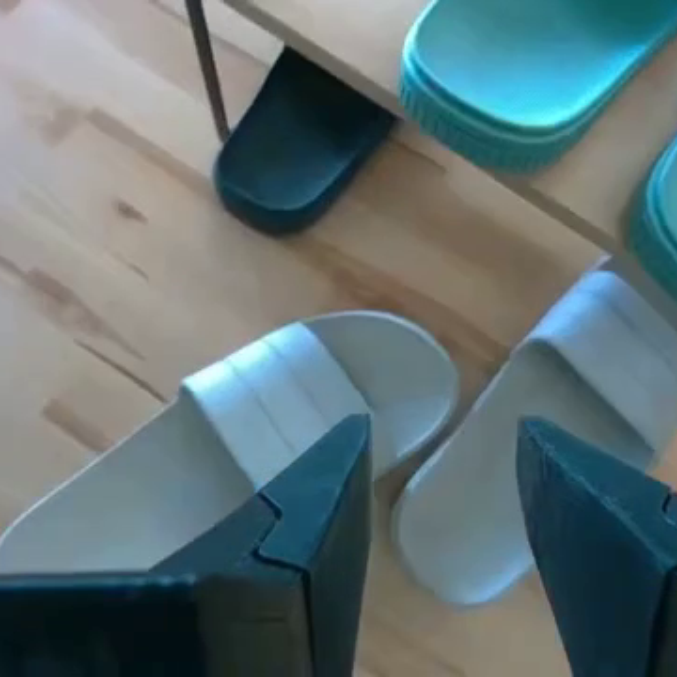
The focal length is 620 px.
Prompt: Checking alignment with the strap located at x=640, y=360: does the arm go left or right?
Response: For the strap located at x=640, y=360, it's right.

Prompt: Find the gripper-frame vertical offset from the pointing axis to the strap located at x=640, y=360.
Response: Shift 7.3 centimetres down.

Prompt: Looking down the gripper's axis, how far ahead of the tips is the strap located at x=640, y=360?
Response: Around 21.7 centimetres to go.

